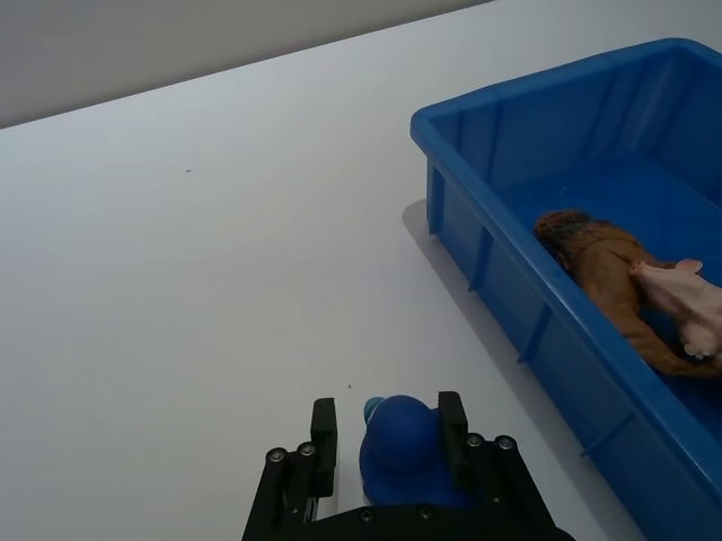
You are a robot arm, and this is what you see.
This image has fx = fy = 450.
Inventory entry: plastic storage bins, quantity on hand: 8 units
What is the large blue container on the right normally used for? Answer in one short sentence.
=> It is normally used for storing or carrying things.
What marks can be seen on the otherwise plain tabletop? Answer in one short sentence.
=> It has a couple of tiny dark specks.
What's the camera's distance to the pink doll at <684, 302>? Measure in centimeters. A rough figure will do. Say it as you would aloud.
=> Eighteen centimetres
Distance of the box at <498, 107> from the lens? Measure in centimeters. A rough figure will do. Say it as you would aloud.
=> Twenty-three centimetres
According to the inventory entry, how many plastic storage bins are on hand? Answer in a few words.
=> 8 units
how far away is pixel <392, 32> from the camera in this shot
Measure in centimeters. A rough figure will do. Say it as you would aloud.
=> Forty-four centimetres
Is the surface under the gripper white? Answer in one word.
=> Yes
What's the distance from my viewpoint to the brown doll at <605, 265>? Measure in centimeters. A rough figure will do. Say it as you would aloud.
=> Twenty centimetres
